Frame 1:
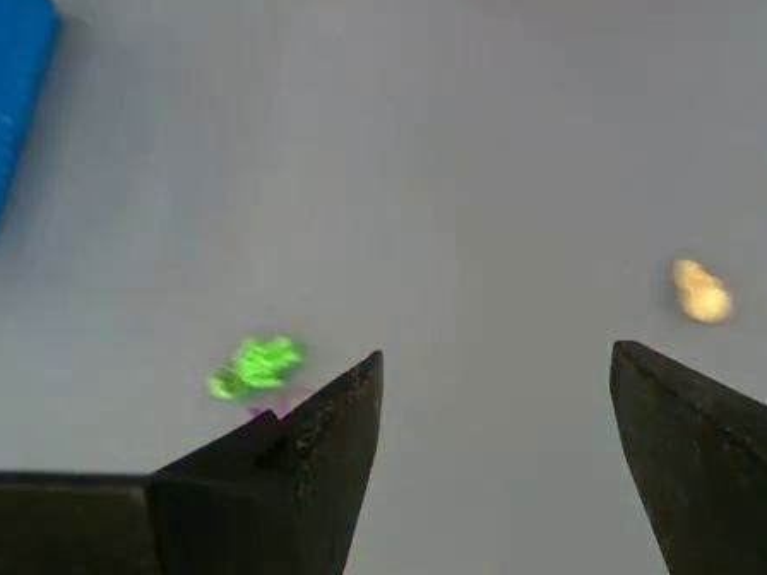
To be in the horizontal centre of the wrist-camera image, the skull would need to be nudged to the left.
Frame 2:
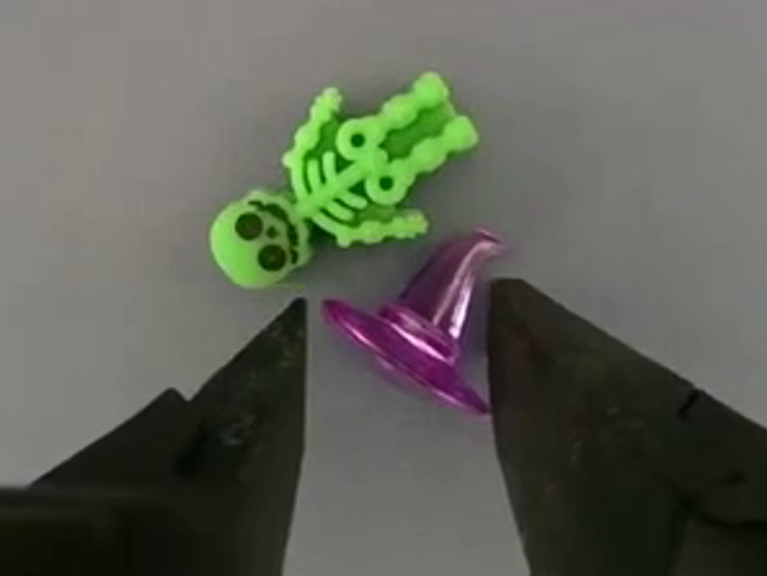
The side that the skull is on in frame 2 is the left.
